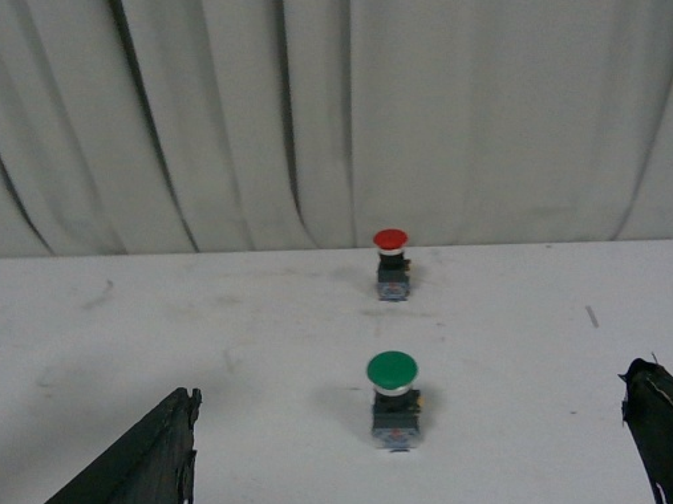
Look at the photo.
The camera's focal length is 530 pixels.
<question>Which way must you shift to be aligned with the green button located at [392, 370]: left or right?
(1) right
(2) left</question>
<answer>1</answer>
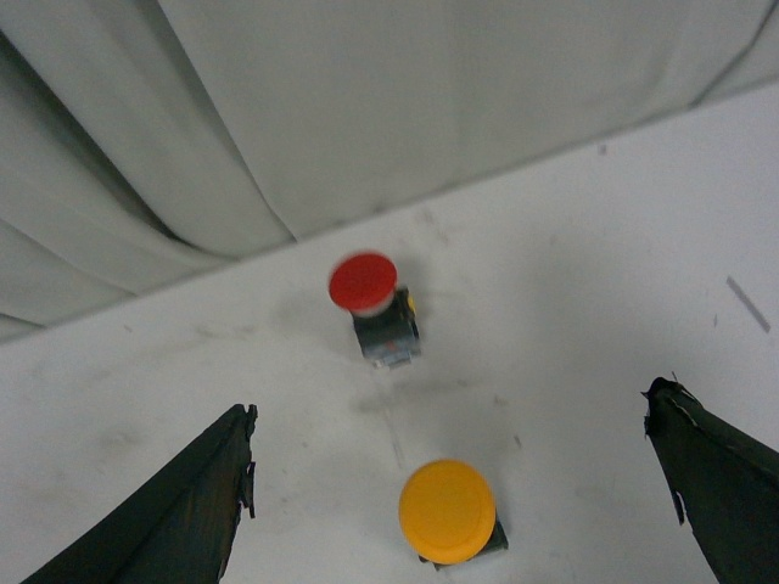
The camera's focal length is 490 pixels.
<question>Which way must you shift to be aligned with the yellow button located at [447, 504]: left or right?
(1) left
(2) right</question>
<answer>2</answer>
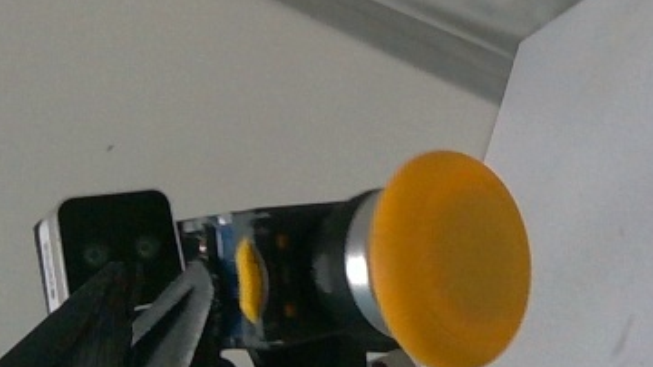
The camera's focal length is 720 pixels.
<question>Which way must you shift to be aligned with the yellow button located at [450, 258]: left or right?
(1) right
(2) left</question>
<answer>1</answer>
